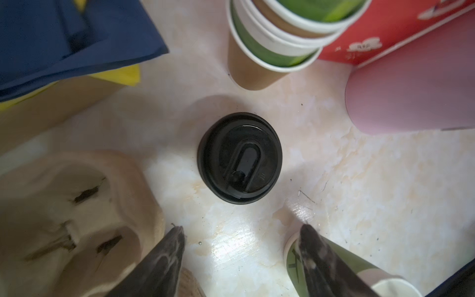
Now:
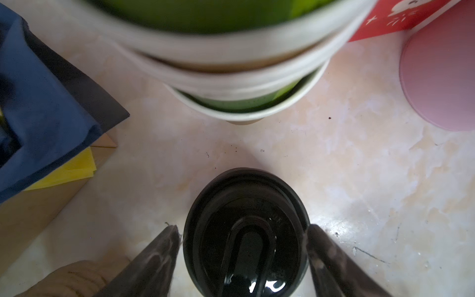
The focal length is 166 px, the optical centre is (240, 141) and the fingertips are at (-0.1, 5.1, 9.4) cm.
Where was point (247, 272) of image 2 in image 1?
[245, 169]
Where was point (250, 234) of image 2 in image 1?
[249, 149]
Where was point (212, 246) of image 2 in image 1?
[225, 150]
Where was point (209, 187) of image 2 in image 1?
[222, 120]
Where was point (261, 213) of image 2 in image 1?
[257, 139]
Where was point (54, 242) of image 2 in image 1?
[58, 142]
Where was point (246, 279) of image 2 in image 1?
[243, 173]
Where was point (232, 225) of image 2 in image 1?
[240, 141]
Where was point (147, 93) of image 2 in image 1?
[176, 42]
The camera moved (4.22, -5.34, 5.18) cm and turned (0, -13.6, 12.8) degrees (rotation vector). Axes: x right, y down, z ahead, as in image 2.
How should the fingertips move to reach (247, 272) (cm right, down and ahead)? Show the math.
Same point in image 1: (245, 169)
Lens distortion: small
With the camera's turn undone = (245, 169) rotated by (0, 13.6, -12.8) degrees = (292, 164)
Parallax in y = 164 − 272 = -108 px
Pixels from centre = 164 − 141 = 23 px
Depth = (focal length × move down − pixels from centre × move ahead) ÷ parallax = (166 × (-5.34) − 23 × 5.18) ÷ (-108) = (-886.44 − 119.14) ÷ (-108) = -1005.58 ÷ (-108) = 9.3 cm
Right of the camera ≈ 0.4 cm
Down from the camera ≈ 6.8 cm
From the fingertips = (right, down, depth) − fingertips = (0.4, 6.8, 9.3) − (-0.1, 5.1, 9.4) = (0.5, 1.7, -0.1) cm
Would closing now pinch that exact spot? maybe
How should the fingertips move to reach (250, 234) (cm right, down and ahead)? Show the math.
Same point in image 1: (249, 149)
Lens distortion: small
With the camera's turn undone = (249, 149) rotated by (0, 13.6, -12.8) degrees = (291, 143)
Parallax in y = 143 − 234 = -91 px
Pixels from centre = 143 − 141 = 2 px
Depth = (focal length × move down − pixels from centre × move ahead) ÷ parallax = (166 × (-5.34) − 2 × 5.18) ÷ (-91) = (-886.44 − 10.36) ÷ (-91) = -896.8 ÷ (-91) = 9.9 cm
Right of the camera ≈ 0.6 cm
Down from the camera ≈ 5.2 cm
From the fingertips = (right, down, depth) − fingertips = (0.6, 5.2, 9.9) − (-0.1, 5.1, 9.4) = (0.7, 0.1, 0.5) cm
Would closing now pinch that exact spot? yes
